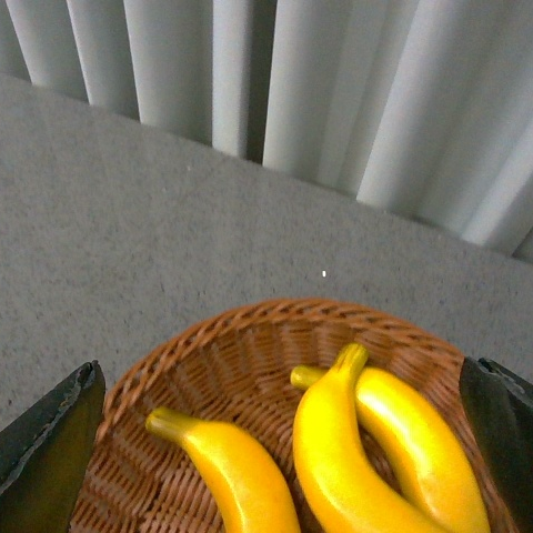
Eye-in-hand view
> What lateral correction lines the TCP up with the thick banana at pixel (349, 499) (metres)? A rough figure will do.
0.05 m right.
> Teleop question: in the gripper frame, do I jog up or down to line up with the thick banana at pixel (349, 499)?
Down.
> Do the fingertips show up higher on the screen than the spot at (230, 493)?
Yes.
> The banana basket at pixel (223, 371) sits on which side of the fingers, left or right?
Left.
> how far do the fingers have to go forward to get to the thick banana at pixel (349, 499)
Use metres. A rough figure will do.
~0.06 m.
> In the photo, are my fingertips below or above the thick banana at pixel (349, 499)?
Above.
